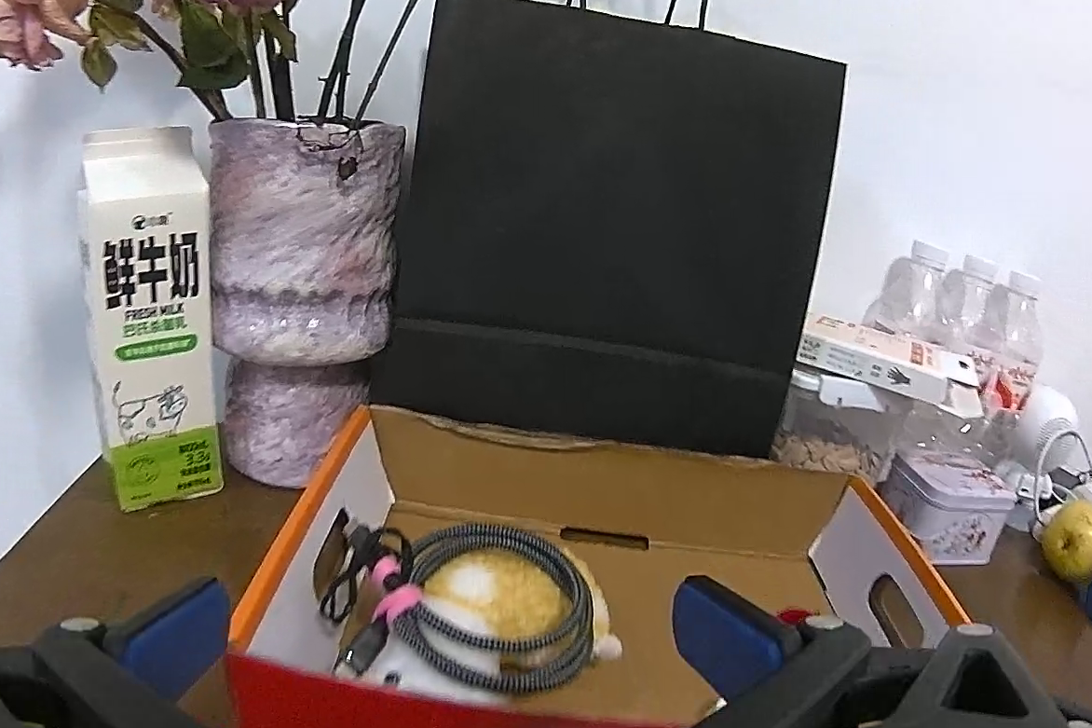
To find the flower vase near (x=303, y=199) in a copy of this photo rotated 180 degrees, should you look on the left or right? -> Right.
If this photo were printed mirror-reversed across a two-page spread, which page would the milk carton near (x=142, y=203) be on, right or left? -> Right.
